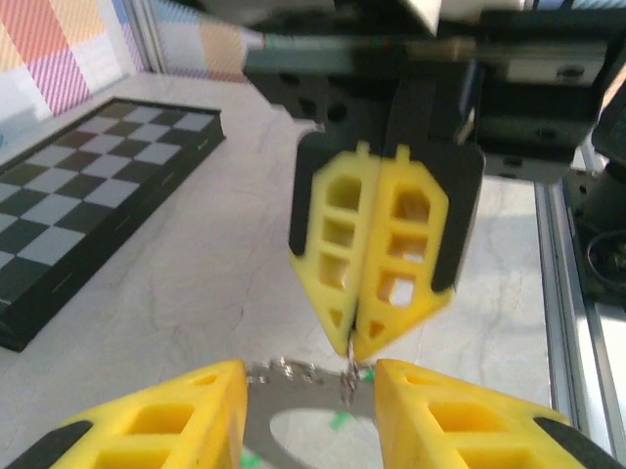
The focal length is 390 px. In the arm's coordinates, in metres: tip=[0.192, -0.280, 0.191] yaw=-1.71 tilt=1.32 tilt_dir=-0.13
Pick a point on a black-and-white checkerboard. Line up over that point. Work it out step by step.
Black-and-white checkerboard: pixel (68, 186)
Going straight down, the gripper lands: below the picture
Gap right in the picture ≈ -0.253 m
Gap up in the picture ≈ 0.289 m
Picture right, in the arm's axes = (cos(yaw), sin(yaw)) = (cos(-1.71), sin(-1.71)) = (-0.139, -0.990)
Picture up, in the arm's axes = (-sin(yaw), cos(yaw)) = (0.990, -0.139)
Move = gap right × picture right + gap up × picture up = -0.253 × (-0.139, -0.990) + 0.289 × (0.990, -0.139) = (0.321, 0.210) m
New position = tip + move = (0.192, -0.280) + (0.321, 0.210) = (0.513, -0.070) m
Length of the move = √(0.321² + 0.210²) = 0.384 m
Lined up before the move (within 0.02 m)? 0.384 ≥ 0.02, so no
